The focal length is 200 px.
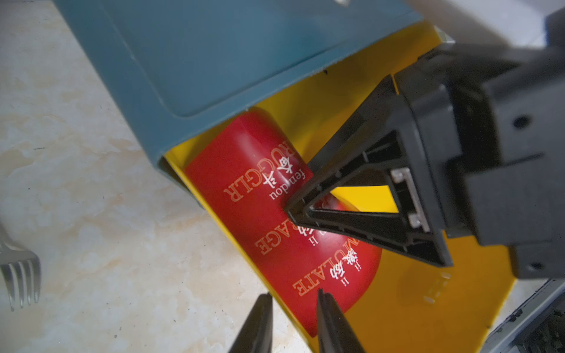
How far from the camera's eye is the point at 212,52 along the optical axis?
0.081 metres

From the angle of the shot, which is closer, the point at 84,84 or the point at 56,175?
the point at 56,175

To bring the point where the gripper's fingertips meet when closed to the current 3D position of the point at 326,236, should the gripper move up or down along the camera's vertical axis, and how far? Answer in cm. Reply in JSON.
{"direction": "up", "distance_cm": 2.0}

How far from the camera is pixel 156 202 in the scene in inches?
10.24

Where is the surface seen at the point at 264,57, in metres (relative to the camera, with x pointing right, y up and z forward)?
(-0.011, 0.053, 0.085)

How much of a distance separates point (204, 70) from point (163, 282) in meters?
0.254

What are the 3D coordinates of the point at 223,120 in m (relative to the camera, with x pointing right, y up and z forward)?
(-0.025, 0.024, 0.075)

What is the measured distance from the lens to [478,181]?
0.060 metres

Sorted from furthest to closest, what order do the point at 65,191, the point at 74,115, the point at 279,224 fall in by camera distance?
the point at 74,115 → the point at 65,191 → the point at 279,224

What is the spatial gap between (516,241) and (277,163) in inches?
4.15

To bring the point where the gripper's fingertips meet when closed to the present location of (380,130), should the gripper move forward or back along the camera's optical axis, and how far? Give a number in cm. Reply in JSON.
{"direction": "back", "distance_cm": 2.6}

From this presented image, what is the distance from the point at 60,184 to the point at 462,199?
380mm

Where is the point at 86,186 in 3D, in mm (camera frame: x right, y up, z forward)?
(-253, 1, 246)

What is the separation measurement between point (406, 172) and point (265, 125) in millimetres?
89

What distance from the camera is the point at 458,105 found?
0.213 feet

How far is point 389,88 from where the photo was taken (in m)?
0.102

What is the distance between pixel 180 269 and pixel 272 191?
202 millimetres

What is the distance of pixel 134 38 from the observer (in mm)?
75

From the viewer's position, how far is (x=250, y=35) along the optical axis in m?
0.087

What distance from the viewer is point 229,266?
263mm

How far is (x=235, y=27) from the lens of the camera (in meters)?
0.086

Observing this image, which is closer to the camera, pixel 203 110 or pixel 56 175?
pixel 203 110

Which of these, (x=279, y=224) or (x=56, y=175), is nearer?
(x=279, y=224)

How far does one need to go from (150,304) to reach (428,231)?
0.292 m

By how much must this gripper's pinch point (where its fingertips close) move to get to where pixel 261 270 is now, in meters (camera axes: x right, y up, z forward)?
(-0.017, 0.004, 0.023)

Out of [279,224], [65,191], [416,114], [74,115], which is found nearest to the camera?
[416,114]

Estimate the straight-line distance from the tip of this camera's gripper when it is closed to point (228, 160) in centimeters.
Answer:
7.7
